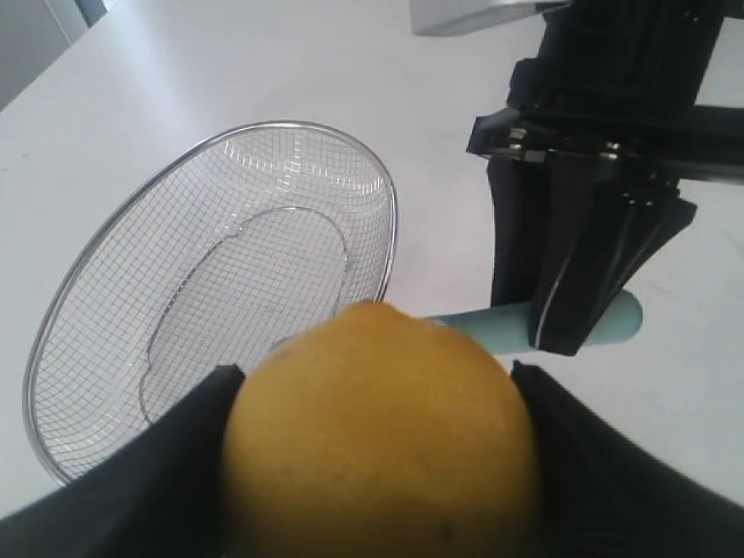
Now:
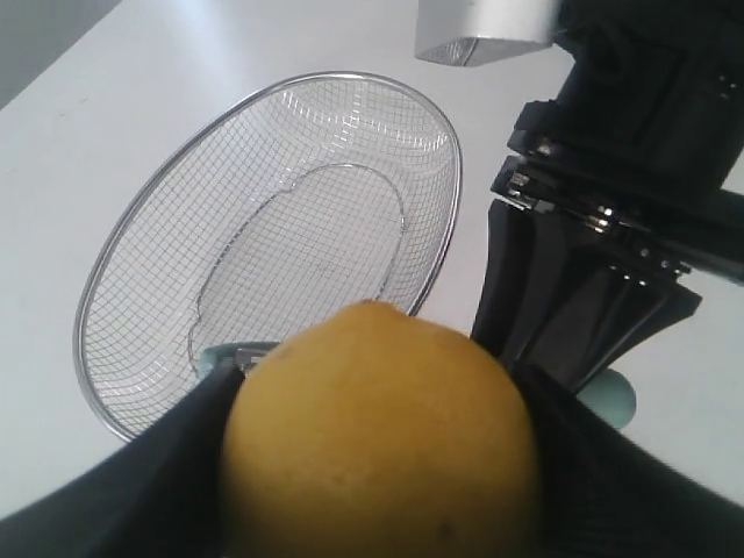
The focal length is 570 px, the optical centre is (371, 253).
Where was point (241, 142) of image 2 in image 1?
[185, 192]
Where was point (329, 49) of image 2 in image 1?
[270, 96]
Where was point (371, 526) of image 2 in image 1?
moved
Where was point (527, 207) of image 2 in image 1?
moved
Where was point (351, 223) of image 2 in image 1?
[297, 264]
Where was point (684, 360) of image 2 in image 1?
[609, 377]
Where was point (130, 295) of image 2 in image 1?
[79, 350]
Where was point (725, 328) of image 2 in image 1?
[644, 344]
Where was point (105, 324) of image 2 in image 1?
[54, 381]
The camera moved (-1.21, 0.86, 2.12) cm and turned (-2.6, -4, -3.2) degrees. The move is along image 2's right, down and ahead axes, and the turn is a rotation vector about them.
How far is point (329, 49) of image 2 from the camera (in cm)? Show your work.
In image 1: (270, 96)
Lens distortion: small
With the camera's turn undone = (270, 96) rotated by (2.6, 4, 3.2) degrees = (319, 65)
Parallax in y = 65 − 49 = 16 px
Pixels from centre = 65 − 253 = -188 px
Depth = (focal length × move down − pixels from centre × move ahead) ÷ parallax = (570 × 0.86 − (-188) × 2.12) ÷ 16 = (490.2 − (-398.56)) ÷ 16 = 888.76 ÷ 16 = 55.5 cm
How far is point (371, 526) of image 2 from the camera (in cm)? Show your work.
In image 1: it moved, so can't triangulate
Estimated depth ≈ 7.7 cm
